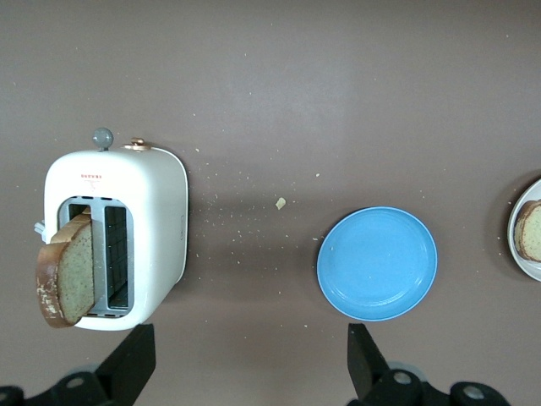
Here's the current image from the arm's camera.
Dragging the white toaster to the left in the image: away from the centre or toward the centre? away from the centre
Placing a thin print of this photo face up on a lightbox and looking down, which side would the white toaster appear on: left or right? left
